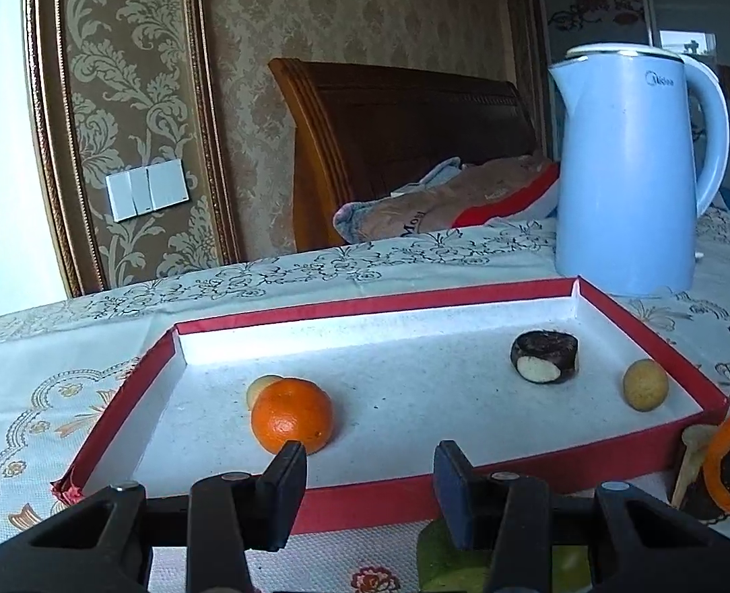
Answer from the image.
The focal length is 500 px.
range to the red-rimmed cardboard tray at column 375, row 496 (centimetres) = 19.1
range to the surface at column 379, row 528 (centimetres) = 20.2
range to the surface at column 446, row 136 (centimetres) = 175.8
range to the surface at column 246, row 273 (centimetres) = 58.3
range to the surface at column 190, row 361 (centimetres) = 36.5
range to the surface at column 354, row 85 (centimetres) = 136.6
